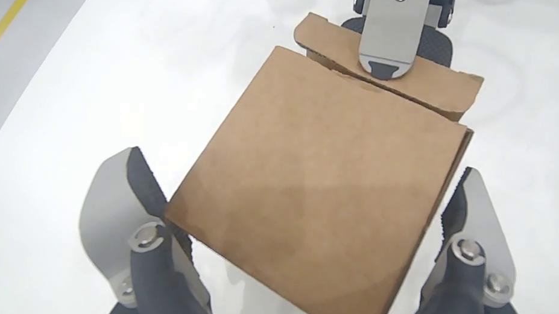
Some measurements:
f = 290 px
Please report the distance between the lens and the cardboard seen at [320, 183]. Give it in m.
0.09 m.
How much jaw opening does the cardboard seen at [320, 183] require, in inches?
3 in.
